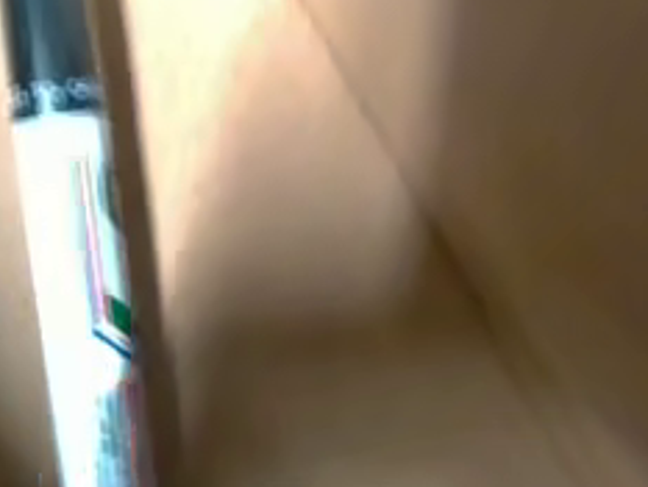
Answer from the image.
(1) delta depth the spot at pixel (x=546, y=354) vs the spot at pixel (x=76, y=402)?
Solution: 2.9 cm
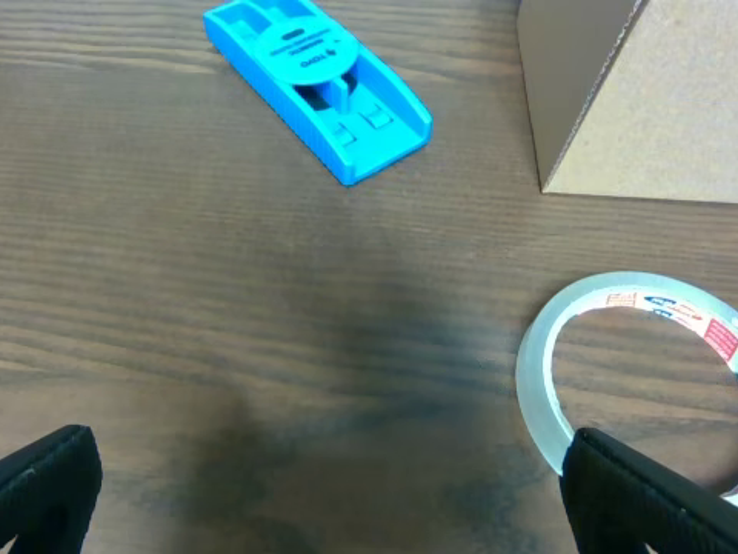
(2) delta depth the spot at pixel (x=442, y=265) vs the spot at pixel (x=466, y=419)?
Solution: 3.3 cm
